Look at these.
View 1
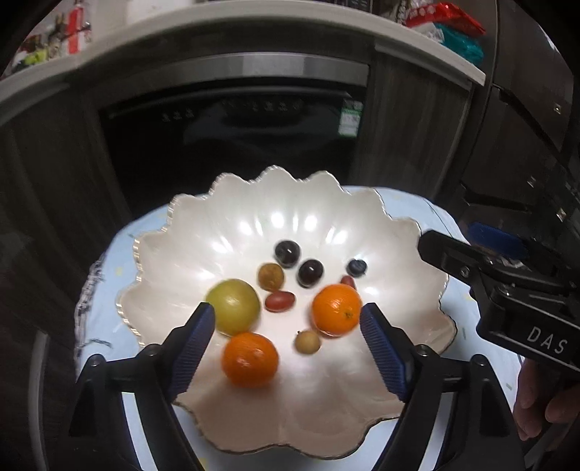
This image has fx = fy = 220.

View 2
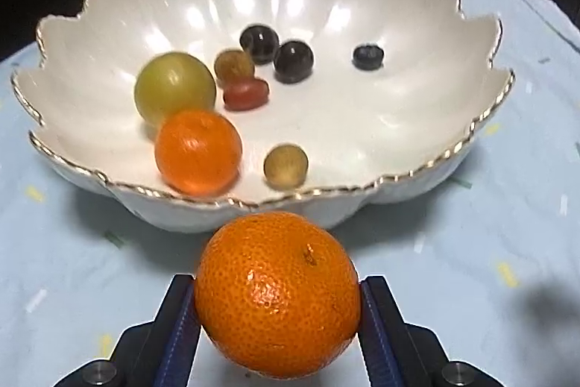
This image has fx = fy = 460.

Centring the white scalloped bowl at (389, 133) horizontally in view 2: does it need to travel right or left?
Left
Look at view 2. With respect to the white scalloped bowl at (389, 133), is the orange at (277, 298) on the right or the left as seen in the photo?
Left
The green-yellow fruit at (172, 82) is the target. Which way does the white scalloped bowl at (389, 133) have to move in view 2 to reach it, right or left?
Left
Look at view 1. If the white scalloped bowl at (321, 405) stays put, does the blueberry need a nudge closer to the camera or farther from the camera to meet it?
Closer
